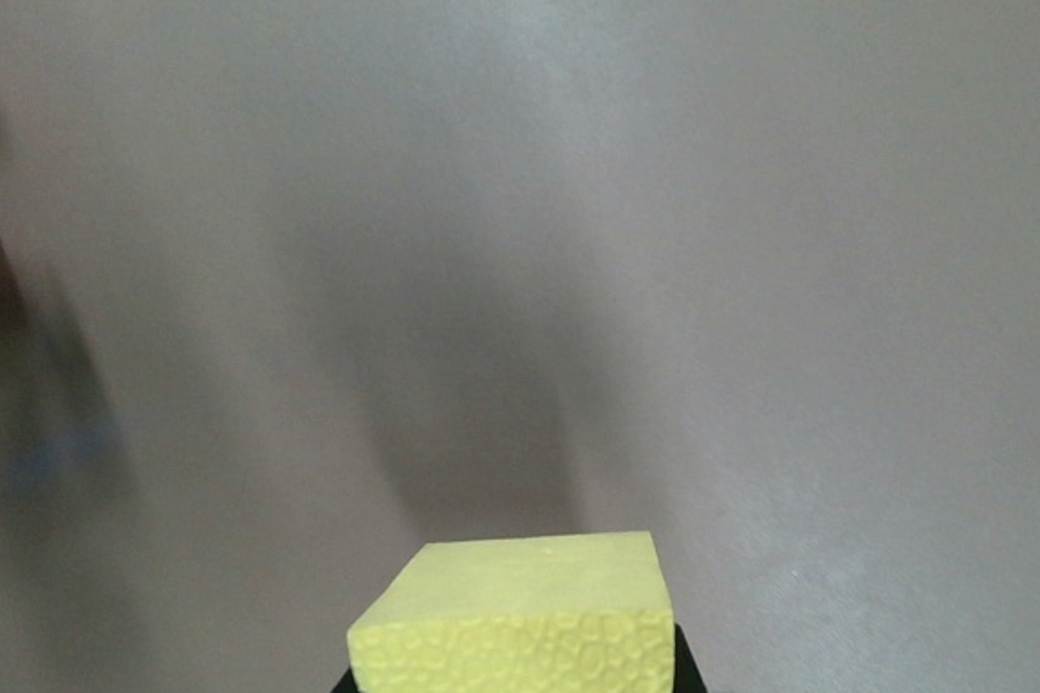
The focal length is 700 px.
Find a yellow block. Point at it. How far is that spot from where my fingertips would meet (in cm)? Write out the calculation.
Where the fingertips would meet: at (530, 652), depth ≈ 16.4 cm
Yellow block: at (513, 657), depth ≈ 12.3 cm
Forward = object depth − fingertip depth = 12.3 − 16.4 = -4.1 cm
Right of the fingertips ≈ 0.0 cm
Down from the fingertips ≈ -1.4 cm
Distance = √(forward² + right² + down²) = √((-4.1)² + 0.0² + (-1.4)²) = 4.3 cm
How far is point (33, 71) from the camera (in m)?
0.318
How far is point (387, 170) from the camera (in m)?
0.300
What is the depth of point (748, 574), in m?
0.278
